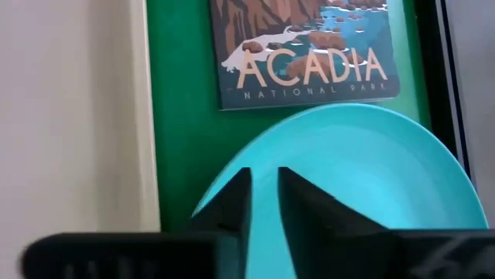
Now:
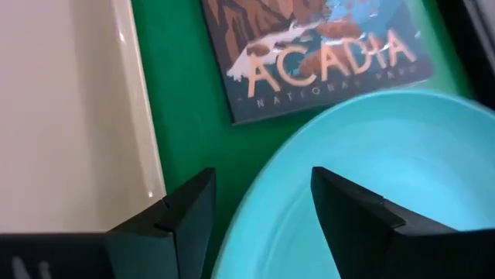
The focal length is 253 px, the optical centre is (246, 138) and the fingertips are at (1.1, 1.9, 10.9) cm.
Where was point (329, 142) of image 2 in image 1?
[299, 138]
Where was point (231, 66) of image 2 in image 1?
[227, 58]
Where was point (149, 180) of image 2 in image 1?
[143, 161]
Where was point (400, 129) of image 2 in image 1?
[361, 136]
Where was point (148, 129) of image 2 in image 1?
[148, 111]
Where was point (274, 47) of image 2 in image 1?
[268, 47]
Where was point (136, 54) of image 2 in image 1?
[144, 36]
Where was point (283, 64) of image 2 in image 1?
[272, 63]
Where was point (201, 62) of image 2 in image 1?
[200, 49]
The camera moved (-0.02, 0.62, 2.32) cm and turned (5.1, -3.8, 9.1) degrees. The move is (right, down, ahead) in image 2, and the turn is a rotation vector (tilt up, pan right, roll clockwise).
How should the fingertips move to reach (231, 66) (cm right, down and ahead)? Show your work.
Match in image 1: (227, 58)
Lens distortion: small
Without the rotation = (227, 58) rotated by (-5.1, 3.8, -9.1) degrees = (234, 85)
Disparity in y = 85 - 66 = 19 px
Pixels from centre = 85 - 138 = -53 px
Depth = (focal length * move down - pixels from centre * move ahead) / disparity = (253 * 0.62 - (-53) * 2.32) / 19 = (156.86 - (-122.96)) / 19 = 279.82 / 19 = 14.7 cm
Right of the camera = (x - centre x) * depth / focal length = (231 - 246) * 14.7 / 253 = -0.9 cm
Down from the camera = (y - centre y) * depth / focal length = (66 - 138) * 14.7 / 253 = -4.2 cm
Offset = (right, down, depth) - fingertips = (-0.9, -4.2, 14.7) - (1.1, 1.9, 10.9) = (-2.0, -6.1, 3.8) cm
Is that point where the fingertips would close? no
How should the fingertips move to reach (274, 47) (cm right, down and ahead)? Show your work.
Match in image 1: (268, 47)
Lens distortion: small
Without the rotation = (268, 47) rotated by (-5.1, 3.8, -9.1) degrees = (271, 68)
Disparity in y = 68 - 47 = 21 px
Pixels from centre = 68 - 138 = -70 px
Depth = (focal length * move down - pixels from centre * move ahead) / disparity = (253 * 0.62 - (-70) * 2.32) / 21 = (156.86 - (-162.4)) / 21 = 319.26 / 21 = 15.2 cm
Right of the camera = (x - centre x) * depth / focal length = (274 - 246) * 15.2 / 253 = 1.7 cm
Down from the camera = (y - centre y) * depth / focal length = (47 - 138) * 15.2 / 253 = -5.5 cm
Offset = (right, down, depth) - fingertips = (1.7, -5.5, 15.2) - (1.1, 1.9, 10.9) = (0.6, -7.4, 4.3) cm
Is that point where the fingertips would close? no
